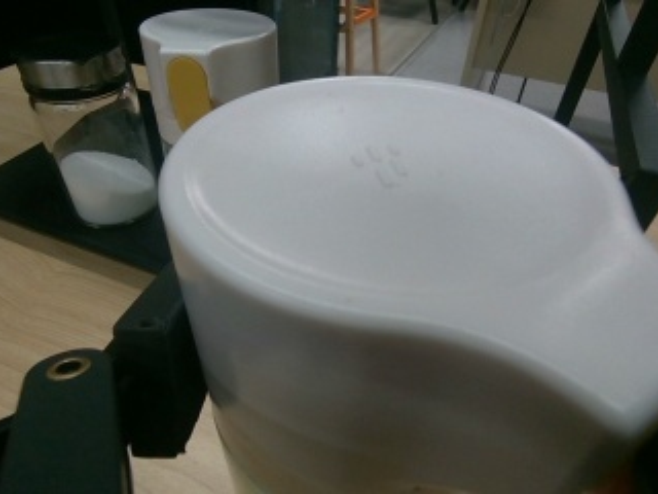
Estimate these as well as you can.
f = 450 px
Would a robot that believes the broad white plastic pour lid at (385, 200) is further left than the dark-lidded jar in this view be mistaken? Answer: Yes.
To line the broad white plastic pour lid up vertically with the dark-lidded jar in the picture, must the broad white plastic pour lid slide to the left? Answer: Yes.
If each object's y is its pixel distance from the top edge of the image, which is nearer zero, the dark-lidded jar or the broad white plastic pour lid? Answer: The dark-lidded jar.
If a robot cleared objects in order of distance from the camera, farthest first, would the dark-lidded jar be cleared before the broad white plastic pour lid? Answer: Yes.
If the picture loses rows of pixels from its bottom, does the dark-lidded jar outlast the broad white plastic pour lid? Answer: Yes.
